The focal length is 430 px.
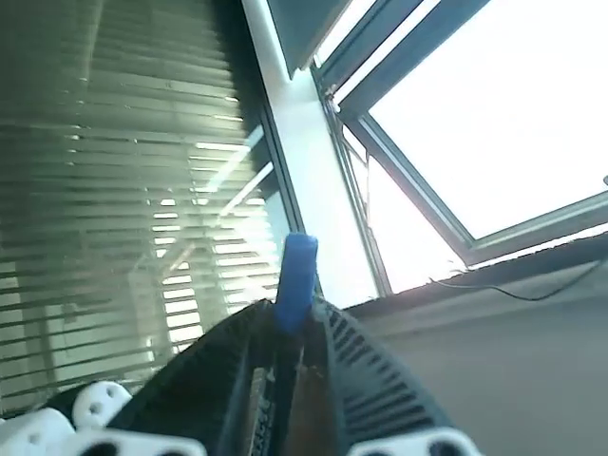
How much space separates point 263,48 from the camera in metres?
0.976

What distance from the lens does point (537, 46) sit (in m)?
0.737

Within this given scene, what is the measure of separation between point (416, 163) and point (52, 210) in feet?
2.441

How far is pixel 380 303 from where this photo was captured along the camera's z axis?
0.646 m

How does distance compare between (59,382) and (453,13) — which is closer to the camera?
(59,382)

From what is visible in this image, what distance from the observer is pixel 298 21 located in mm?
913

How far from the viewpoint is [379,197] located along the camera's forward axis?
0.982 m

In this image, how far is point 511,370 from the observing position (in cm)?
52.2

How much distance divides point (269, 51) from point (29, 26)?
46.3 cm

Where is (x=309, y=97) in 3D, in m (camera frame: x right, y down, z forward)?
(-0.016, -0.302, 0.987)

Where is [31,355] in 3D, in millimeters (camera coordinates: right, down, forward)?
(-413, 185, 623)

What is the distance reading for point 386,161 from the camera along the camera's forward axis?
96.7cm

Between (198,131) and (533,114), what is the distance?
2.100 ft

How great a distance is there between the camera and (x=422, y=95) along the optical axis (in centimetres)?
92.0

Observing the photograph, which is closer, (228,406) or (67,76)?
(228,406)

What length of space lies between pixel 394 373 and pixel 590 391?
0.471 m

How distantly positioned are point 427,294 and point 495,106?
0.451 meters

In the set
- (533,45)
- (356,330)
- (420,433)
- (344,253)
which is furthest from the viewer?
(344,253)

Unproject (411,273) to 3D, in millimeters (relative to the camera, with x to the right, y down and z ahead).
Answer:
(213, 100, 954)

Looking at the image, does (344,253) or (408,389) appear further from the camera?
(344,253)

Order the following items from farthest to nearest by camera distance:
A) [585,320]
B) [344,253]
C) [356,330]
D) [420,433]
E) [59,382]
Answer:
[344,253] > [59,382] > [585,320] > [356,330] > [420,433]

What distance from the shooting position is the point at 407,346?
0.653 m

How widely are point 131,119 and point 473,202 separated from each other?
28.41 inches
